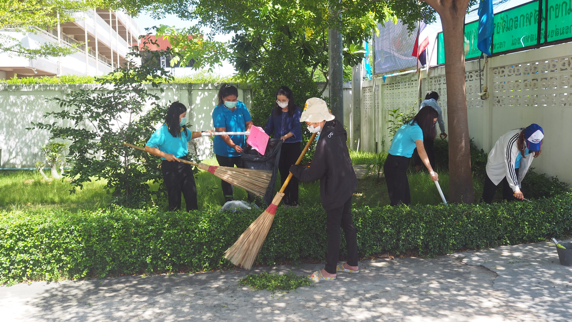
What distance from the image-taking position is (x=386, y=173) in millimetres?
5555

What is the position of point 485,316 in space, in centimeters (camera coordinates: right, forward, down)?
(154, 343, 120)

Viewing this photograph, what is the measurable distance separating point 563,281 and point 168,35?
10.2 m

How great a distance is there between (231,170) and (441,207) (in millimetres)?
2408

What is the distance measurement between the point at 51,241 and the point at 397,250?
140 inches

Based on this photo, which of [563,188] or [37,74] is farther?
[37,74]

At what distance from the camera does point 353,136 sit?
42.1ft

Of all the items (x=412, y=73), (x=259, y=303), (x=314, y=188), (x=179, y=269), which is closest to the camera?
(x=259, y=303)

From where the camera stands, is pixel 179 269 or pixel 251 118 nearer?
pixel 179 269

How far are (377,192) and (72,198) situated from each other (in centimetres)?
507

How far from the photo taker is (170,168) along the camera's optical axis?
16.9 feet

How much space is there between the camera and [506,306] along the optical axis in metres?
3.59

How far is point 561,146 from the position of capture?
6.20m

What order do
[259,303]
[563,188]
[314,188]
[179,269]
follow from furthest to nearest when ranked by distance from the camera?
[314,188] > [563,188] > [179,269] > [259,303]

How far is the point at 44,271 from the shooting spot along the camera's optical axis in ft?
14.1

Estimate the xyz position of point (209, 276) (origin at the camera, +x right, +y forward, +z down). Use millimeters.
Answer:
(-761, 4398, 1143)

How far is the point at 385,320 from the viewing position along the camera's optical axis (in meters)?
3.41

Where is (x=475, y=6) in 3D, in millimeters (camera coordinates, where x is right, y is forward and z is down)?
(3670, 8594, -2999)

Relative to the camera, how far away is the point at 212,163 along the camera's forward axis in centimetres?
1050

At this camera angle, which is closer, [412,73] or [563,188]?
[563,188]

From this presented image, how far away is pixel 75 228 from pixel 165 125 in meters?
1.47

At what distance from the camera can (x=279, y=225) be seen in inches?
181

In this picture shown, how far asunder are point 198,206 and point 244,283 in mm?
2740
